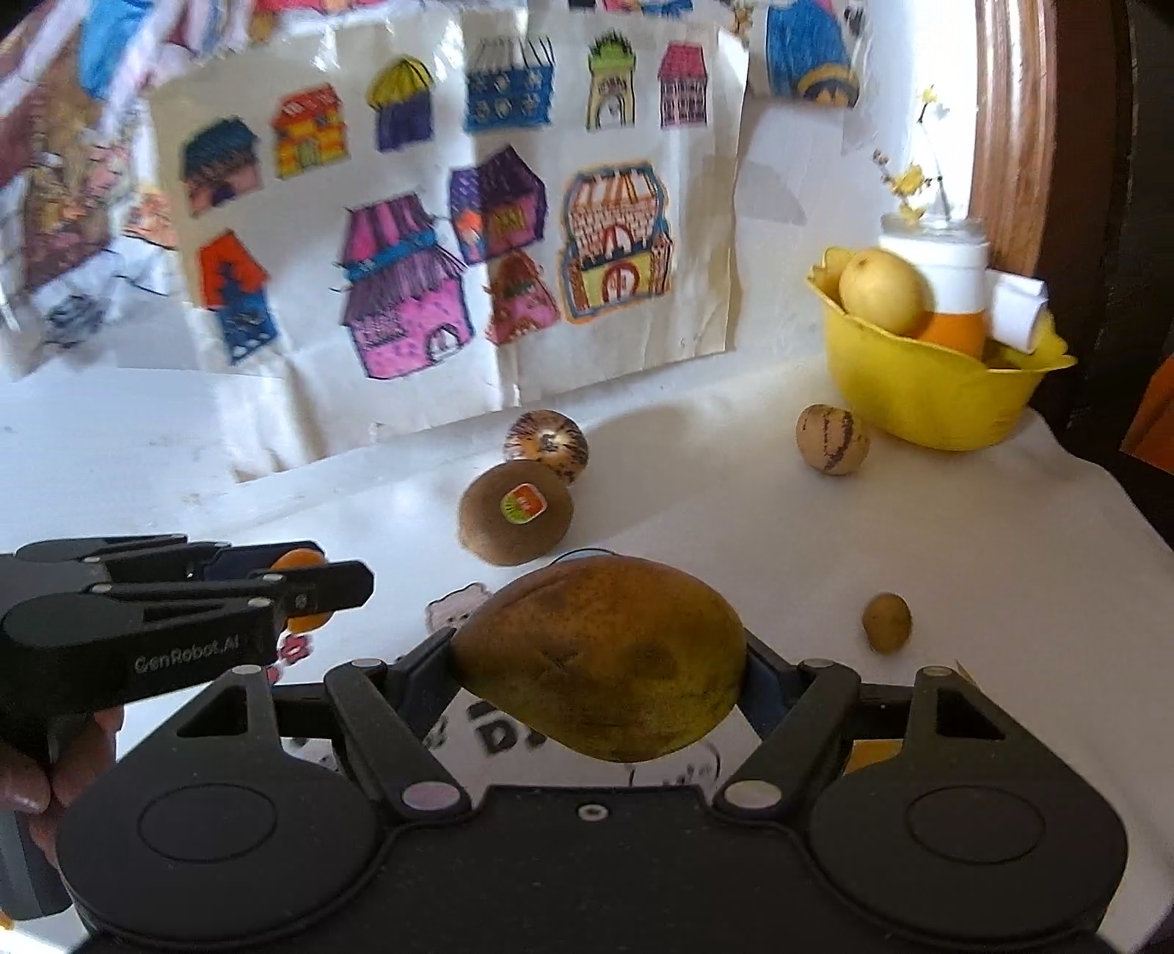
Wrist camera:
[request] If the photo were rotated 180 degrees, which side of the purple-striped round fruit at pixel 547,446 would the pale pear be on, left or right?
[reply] Left
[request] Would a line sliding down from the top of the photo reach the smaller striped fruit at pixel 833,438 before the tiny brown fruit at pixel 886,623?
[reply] Yes
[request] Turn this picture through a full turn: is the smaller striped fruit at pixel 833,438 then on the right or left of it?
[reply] Right
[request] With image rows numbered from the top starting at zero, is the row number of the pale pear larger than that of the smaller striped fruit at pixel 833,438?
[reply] No
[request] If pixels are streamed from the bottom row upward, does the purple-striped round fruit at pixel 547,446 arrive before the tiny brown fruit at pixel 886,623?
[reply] No
